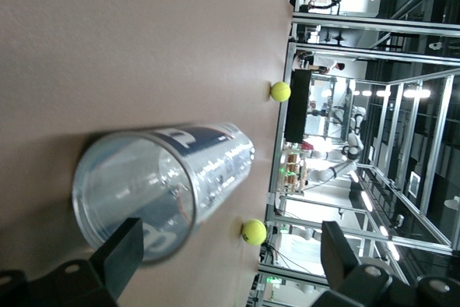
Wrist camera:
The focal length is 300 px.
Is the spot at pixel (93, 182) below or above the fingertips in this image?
Above.
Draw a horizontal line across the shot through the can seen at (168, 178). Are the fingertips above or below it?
Below.
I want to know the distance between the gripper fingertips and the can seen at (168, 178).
Approximately 132 millimetres.
